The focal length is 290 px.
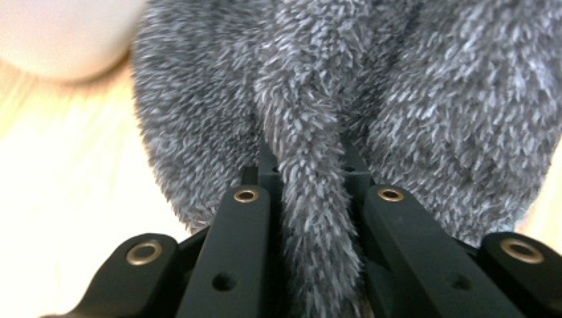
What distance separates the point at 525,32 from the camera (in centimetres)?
9.3

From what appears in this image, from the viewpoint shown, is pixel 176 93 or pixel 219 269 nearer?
pixel 219 269

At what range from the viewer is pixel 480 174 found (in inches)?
3.70

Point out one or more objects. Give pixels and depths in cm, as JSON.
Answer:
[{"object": "cloth", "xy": [412, 100], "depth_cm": 10.1}]

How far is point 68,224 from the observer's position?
129 mm

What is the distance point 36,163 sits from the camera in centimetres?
14.2

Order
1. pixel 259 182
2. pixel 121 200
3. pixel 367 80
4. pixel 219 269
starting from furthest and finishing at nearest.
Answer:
pixel 121 200 → pixel 367 80 → pixel 259 182 → pixel 219 269

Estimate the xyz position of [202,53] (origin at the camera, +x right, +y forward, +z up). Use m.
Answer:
(-0.034, 0.122, 0.045)

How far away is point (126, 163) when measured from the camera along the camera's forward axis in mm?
135

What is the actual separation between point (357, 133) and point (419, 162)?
0.02 meters

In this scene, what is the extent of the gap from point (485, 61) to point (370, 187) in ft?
0.20

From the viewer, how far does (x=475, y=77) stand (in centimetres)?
9.6

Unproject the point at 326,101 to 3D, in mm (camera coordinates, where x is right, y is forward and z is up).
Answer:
(14, 90, 18)

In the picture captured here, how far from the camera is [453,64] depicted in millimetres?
98

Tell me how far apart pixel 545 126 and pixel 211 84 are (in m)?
0.12

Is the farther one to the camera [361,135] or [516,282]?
[361,135]

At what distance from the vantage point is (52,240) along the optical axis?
5.04 inches

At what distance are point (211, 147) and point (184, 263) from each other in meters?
0.05
